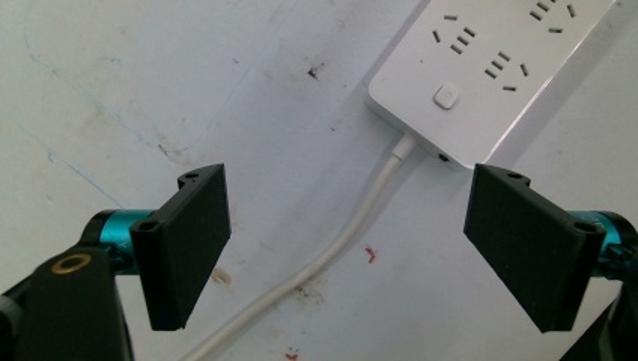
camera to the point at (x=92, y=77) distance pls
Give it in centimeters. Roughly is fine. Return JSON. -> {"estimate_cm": 25}
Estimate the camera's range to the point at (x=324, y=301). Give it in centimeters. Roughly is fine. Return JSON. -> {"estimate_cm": 24}
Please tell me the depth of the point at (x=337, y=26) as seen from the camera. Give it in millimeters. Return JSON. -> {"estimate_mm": 231}
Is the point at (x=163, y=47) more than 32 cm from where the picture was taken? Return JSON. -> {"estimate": false}
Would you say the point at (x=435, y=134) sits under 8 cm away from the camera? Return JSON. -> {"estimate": false}
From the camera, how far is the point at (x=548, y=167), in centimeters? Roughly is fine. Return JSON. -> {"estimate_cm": 22}
